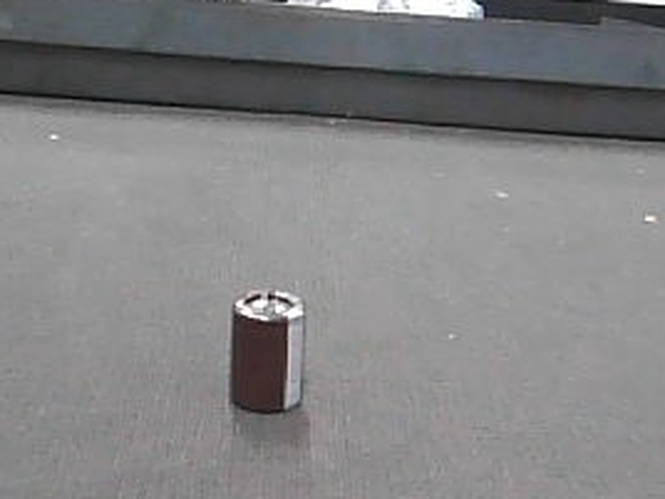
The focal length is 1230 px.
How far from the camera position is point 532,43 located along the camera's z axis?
3.126 ft

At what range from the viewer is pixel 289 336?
18.51 inches

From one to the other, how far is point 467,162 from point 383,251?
0.687 feet

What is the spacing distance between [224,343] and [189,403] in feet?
0.193

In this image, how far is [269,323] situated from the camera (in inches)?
18.35

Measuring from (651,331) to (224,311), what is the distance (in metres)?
0.205

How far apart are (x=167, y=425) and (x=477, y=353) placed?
15.6 centimetres

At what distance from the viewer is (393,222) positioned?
2.354 feet

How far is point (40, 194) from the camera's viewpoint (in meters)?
0.704

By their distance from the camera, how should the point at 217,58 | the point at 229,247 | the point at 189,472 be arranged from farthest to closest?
1. the point at 217,58
2. the point at 229,247
3. the point at 189,472

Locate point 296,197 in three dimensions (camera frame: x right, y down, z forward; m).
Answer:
(-0.022, -0.031, 0.749)

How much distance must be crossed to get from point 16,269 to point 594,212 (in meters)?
0.362

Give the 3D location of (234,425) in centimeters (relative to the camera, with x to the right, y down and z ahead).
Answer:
(-3.7, 6.8, 46.7)

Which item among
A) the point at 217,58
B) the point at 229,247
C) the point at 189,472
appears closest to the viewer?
the point at 189,472

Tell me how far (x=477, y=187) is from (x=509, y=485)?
1.250 ft

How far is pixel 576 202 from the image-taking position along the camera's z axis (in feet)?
2.587

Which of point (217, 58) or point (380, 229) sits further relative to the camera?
point (217, 58)

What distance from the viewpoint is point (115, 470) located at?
0.429 m

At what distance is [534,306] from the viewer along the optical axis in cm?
61.1

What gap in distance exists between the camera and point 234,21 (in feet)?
2.905

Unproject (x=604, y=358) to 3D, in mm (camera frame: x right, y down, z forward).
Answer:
(123, 50, 556)

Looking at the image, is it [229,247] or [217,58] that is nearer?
[229,247]
